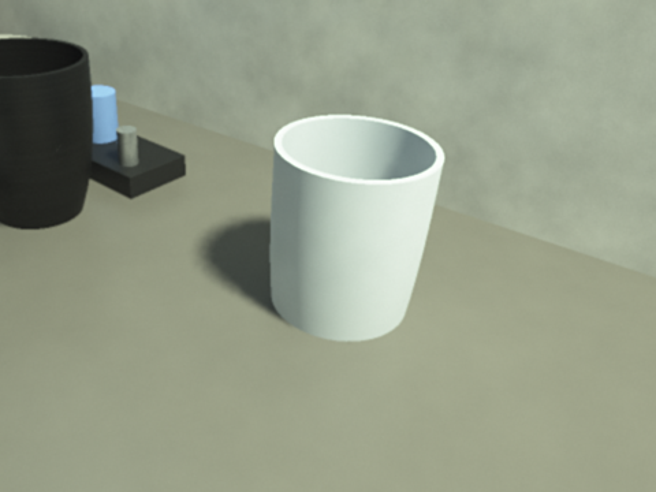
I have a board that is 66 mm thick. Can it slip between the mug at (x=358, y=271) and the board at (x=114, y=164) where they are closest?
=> yes
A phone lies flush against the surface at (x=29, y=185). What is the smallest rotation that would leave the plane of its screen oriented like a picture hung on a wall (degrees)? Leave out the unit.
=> 10
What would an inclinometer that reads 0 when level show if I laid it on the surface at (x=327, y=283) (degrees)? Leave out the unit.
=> 88
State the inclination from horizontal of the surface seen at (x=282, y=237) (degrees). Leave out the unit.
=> 88
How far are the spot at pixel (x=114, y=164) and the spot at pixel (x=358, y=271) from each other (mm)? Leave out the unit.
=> 237
